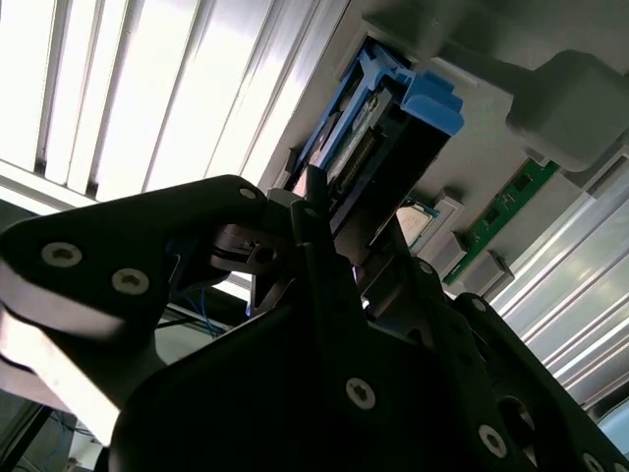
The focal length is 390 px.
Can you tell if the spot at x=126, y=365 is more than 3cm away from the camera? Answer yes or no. yes
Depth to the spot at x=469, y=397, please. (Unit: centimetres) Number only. 7.3
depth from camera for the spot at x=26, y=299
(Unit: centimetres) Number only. 6.4
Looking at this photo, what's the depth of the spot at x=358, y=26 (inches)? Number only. 8.9
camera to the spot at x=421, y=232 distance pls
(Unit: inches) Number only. 11.1
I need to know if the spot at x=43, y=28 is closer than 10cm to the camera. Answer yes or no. no
